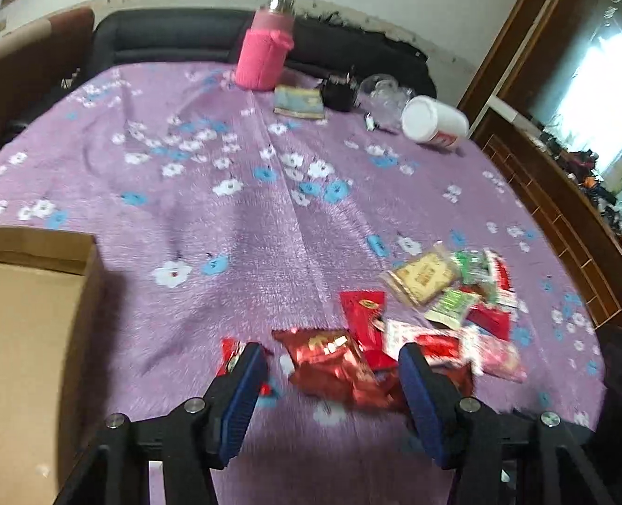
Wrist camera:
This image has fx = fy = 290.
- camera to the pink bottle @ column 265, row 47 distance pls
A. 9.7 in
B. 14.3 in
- B
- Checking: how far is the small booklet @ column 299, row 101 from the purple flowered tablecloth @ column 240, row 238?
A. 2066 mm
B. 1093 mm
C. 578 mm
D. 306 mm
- D
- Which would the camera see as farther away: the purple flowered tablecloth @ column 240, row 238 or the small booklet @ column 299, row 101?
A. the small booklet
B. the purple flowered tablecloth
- A
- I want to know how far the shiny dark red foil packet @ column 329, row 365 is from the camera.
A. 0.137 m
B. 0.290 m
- A
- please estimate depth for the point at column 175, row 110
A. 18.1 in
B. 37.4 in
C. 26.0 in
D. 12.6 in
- D
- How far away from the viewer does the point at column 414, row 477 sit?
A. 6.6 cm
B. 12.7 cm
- B
